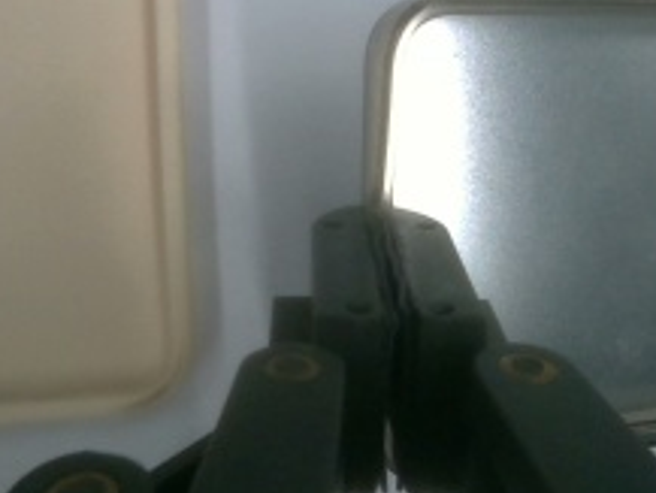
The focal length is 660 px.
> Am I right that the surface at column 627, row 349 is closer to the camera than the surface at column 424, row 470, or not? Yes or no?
No.
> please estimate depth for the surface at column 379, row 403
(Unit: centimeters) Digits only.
7.7
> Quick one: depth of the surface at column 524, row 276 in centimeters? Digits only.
14.3
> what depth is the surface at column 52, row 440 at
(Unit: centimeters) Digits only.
13.8
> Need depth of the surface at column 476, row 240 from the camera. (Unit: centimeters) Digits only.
13.7
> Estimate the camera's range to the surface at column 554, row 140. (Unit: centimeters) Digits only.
14.0
